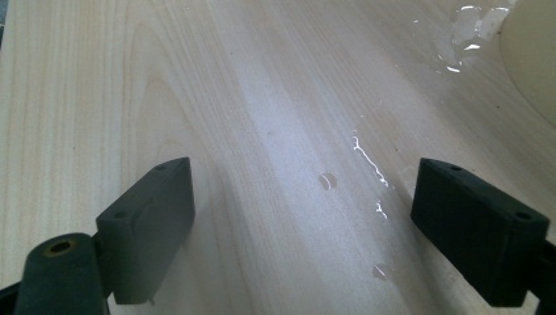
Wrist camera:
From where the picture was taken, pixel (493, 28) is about 6.0 inches away.
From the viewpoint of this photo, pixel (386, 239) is 3.9 inches away.
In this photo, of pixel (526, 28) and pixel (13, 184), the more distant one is pixel (526, 28).
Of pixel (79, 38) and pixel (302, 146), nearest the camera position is pixel (302, 146).
